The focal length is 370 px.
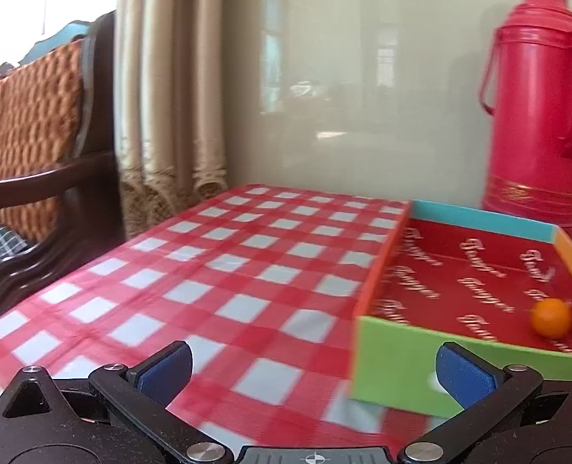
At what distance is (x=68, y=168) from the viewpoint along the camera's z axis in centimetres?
59.9

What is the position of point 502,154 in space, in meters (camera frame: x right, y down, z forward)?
(0.275, -0.104, 0.415)

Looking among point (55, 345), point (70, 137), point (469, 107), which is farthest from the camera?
point (70, 137)

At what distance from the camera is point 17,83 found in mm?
790

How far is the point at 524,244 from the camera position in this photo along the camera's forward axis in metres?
0.329

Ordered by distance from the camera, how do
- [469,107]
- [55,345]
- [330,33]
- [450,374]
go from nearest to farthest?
1. [450,374]
2. [55,345]
3. [469,107]
4. [330,33]

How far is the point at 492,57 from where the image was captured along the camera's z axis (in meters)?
0.412

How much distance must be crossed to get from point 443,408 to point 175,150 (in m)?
0.597

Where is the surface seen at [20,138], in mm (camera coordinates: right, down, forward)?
(-686, -251, 758)

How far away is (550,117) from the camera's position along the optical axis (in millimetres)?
345

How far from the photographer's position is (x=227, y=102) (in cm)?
69.4

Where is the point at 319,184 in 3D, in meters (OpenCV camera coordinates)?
(0.059, -0.085, 0.667)

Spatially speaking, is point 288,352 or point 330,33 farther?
point 330,33

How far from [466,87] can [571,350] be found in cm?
44.5

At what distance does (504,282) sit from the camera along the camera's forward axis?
31.4 cm

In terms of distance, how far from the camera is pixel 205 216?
50.0 centimetres

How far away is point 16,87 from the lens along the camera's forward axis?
31.19 inches

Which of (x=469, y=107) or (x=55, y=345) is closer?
(x=55, y=345)

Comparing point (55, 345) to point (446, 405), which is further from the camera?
point (55, 345)

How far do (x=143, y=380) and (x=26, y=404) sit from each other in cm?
3.6

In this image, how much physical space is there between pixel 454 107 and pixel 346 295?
15.87 inches

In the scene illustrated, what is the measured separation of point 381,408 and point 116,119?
661 millimetres

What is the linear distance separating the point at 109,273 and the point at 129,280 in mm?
30
